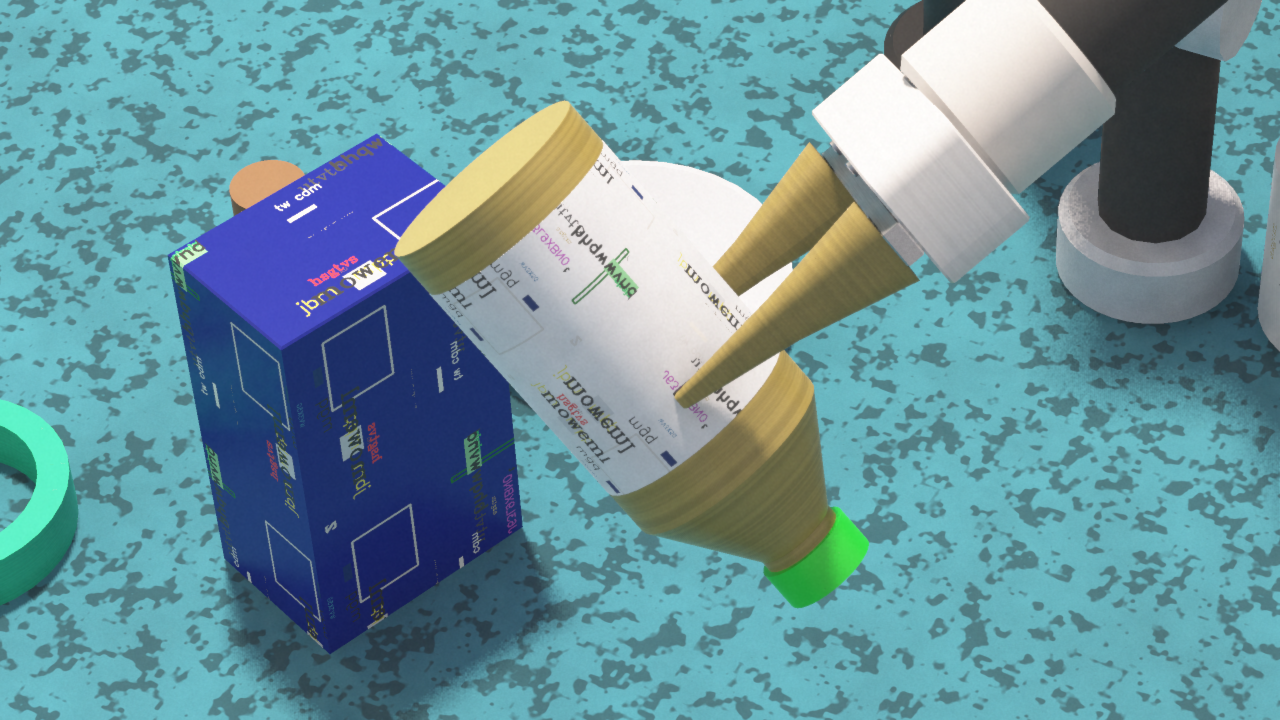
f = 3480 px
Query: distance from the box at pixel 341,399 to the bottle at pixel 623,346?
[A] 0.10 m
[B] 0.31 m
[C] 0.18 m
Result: [B] 0.31 m
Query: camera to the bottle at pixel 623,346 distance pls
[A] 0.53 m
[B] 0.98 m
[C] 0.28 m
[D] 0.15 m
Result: [B] 0.98 m
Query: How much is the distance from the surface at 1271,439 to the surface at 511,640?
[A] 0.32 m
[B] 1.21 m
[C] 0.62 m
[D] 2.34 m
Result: [A] 0.32 m
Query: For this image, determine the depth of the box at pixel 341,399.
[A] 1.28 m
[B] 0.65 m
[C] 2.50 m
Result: [A] 1.28 m
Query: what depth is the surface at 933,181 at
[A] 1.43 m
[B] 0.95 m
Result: [B] 0.95 m
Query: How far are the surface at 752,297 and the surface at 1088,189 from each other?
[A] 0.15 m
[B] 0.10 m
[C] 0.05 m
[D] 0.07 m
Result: [A] 0.15 m
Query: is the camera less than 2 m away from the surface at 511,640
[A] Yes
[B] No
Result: [A] Yes
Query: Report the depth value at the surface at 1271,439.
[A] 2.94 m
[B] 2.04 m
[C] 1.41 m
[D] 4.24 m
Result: [C] 1.41 m
